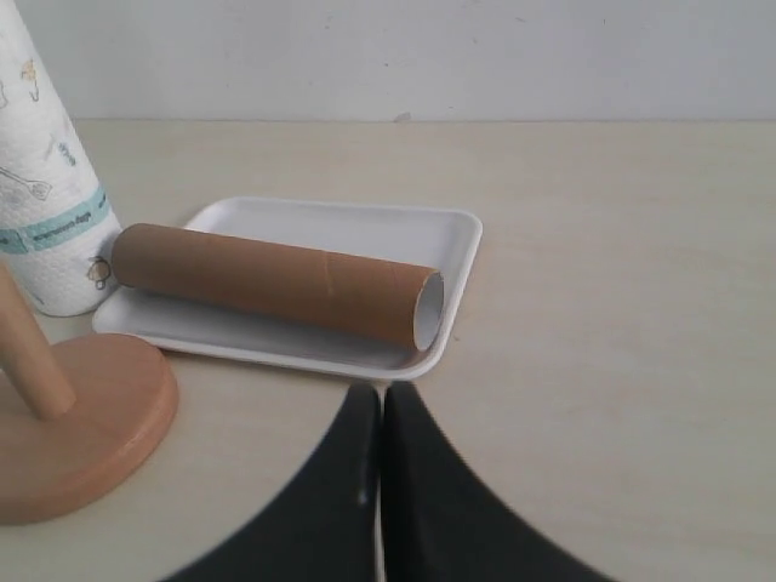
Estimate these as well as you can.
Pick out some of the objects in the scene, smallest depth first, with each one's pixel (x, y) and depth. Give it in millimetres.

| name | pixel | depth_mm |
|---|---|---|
| brown cardboard tube | [392, 302] | 353 |
| wooden paper towel holder | [79, 416] | 355 |
| white paper towel roll | [58, 226] | 438 |
| white tray | [445, 240] | 489 |

